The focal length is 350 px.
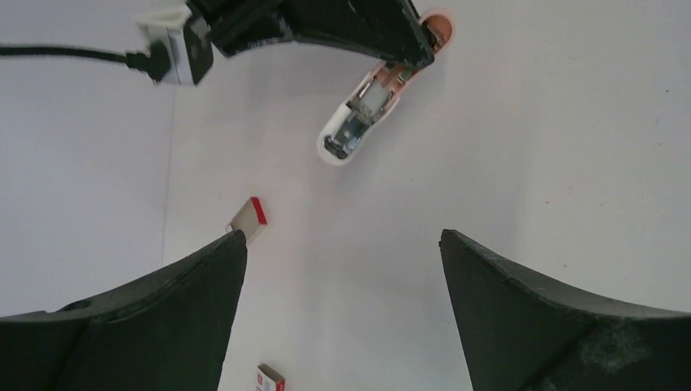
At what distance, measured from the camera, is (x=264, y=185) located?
39.8cm

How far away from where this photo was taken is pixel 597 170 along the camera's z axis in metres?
0.191

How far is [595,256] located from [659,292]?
30mm

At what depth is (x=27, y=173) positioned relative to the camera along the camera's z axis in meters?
0.454

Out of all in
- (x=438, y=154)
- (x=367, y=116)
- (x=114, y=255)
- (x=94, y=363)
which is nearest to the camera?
(x=94, y=363)

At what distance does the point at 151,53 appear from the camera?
211 millimetres

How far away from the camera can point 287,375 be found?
36.4 cm

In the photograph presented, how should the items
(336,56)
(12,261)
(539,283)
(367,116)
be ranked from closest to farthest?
(539,283) → (367,116) → (336,56) → (12,261)

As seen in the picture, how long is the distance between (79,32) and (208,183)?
26.9 cm

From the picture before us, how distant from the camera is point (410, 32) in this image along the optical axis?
19.5cm

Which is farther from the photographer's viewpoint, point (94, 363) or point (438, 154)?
point (438, 154)

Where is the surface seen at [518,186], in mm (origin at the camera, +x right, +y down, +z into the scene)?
(106, -8, 218)

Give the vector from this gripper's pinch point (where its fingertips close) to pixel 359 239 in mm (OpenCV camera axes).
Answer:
(12, 18, 154)

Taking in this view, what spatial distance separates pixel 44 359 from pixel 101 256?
0.581 metres

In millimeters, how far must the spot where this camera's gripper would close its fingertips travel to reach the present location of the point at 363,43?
118

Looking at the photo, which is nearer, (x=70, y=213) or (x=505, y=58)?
(x=505, y=58)

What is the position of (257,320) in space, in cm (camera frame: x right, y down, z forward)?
(-10.5, 14.0, 40.2)

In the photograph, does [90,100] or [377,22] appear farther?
[90,100]

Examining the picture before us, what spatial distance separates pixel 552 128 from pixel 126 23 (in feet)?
1.917

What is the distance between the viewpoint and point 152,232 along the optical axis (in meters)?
0.578

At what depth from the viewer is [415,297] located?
265 mm

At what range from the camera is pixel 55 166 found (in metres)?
0.475

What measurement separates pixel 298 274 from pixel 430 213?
161 millimetres

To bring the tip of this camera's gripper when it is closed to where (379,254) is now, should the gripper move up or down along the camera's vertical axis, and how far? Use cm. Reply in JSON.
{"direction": "down", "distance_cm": 2.9}

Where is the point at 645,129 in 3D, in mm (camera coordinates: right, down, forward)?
(152, -36, 178)

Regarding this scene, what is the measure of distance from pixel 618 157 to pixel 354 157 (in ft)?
0.610

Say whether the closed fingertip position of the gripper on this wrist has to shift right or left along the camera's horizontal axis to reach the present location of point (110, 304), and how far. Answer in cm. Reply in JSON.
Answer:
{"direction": "left", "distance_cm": 4.8}
